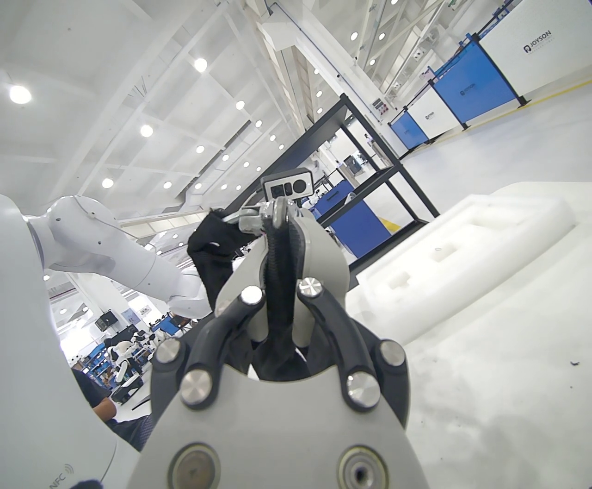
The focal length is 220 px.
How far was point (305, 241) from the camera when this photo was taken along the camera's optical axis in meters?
0.107

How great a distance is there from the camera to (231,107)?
17.248 ft

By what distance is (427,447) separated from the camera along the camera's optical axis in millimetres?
192

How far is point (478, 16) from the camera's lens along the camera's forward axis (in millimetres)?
3288

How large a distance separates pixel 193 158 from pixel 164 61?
2.682 metres

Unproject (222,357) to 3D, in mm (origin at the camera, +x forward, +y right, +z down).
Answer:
(69, -19, 38)

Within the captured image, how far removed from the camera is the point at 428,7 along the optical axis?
168.63 inches

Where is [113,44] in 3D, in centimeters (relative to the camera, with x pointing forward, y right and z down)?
(266.6, -218.8, -250.5)

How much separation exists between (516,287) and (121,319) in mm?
6608

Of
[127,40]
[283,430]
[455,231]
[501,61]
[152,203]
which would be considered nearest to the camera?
[283,430]

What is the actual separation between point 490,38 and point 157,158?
19.814 feet

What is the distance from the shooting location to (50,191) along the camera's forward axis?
3518mm

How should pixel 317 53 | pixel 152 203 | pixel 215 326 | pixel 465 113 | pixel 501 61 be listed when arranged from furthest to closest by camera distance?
pixel 152 203 → pixel 317 53 → pixel 465 113 → pixel 501 61 → pixel 215 326

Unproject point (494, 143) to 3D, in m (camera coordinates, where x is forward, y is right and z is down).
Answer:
(2.225, 2.359, -1.026)

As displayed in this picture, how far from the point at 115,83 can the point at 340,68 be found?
364.3cm

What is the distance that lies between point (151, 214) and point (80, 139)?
3.276 metres

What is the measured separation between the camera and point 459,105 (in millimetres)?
3174

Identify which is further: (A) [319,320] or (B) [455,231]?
(B) [455,231]

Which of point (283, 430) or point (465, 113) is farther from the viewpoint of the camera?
point (465, 113)

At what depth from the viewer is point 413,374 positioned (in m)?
0.266

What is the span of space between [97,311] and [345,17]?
8.454 meters

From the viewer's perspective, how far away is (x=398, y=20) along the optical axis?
16.076 ft

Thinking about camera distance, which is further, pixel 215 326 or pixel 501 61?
pixel 501 61
